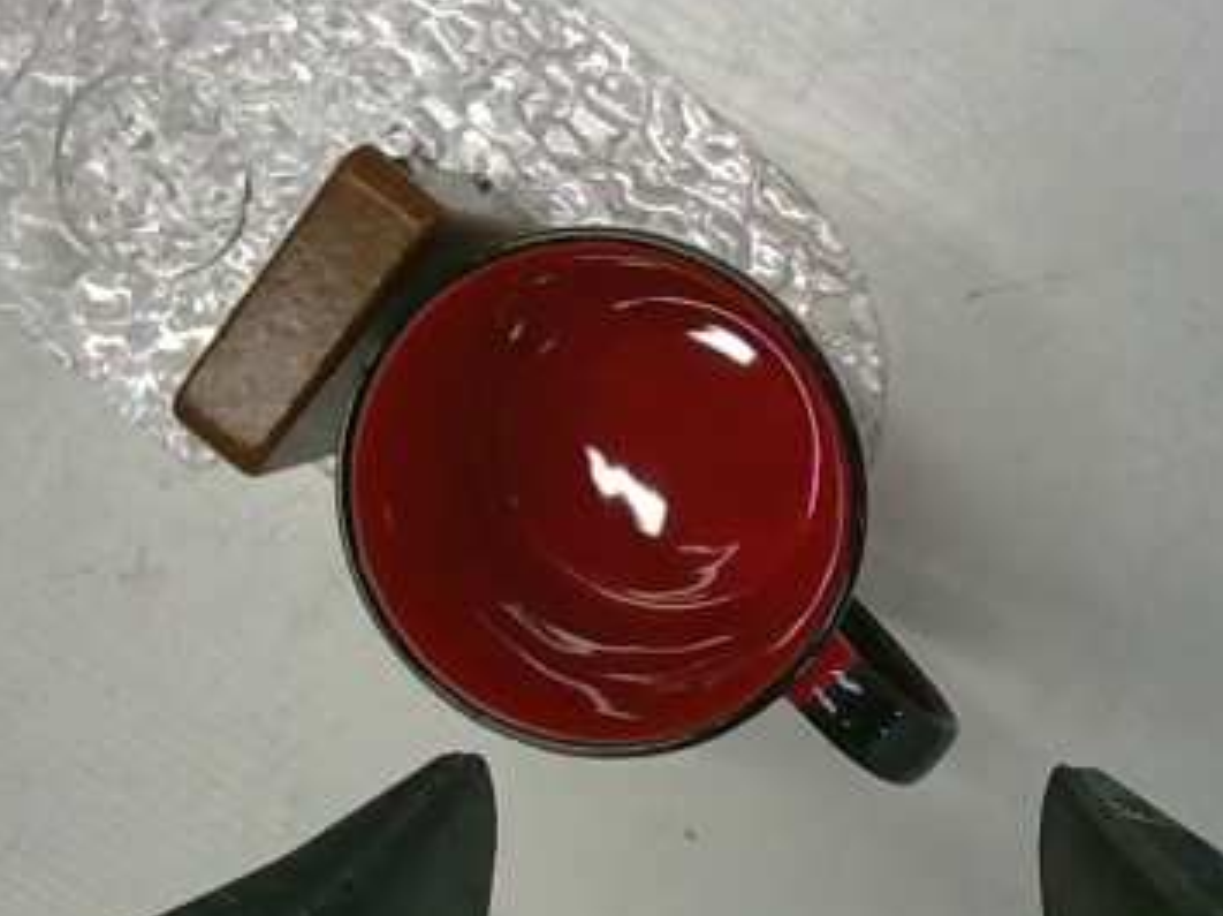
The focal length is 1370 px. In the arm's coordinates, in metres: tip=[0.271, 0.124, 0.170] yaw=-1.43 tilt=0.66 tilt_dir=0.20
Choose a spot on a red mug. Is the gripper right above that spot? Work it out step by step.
Red mug: at (599, 464)
Spot straight below the gripper: (791, 633)
Error right in the image ≈ -0.046 m
Error up in the image ≈ 0.021 m
Image right, in the arm's axes = (cos(yaw), sin(yaw)) = (cos(-1.43), sin(-1.43)) = (0.140, -0.990)
Image up, in the arm's axes = (-sin(yaw), cos(yaw)) = (0.990, 0.140)
Move = error right × image right + error up × image up = -0.046 × (0.140, -0.990) + 0.021 × (0.990, 0.140) = (0.014, 0.048) m
Goal = tip + move = (0.271, 0.124) + (0.014, 0.048) = (0.285, 0.172) m
Length of the move = √(0.014² + 0.048²) = 0.050 m
Lined up (within 0.02 m)? 0.050 ≥ 0.02, so no
